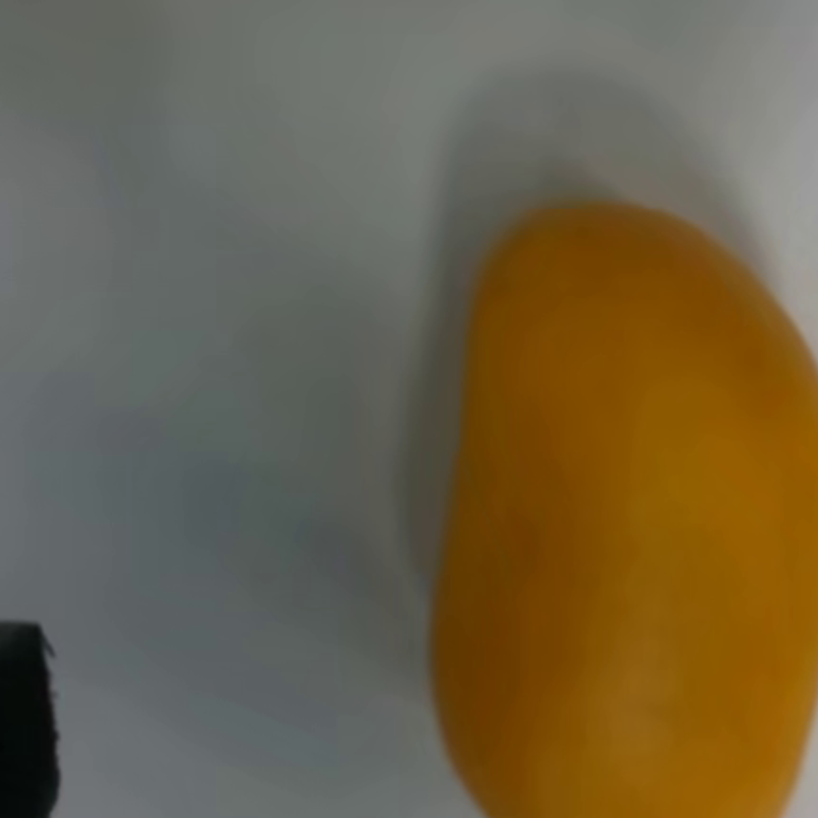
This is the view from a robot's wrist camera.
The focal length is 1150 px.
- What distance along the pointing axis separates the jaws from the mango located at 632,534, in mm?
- roughly 45 millimeters
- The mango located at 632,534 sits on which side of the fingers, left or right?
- right
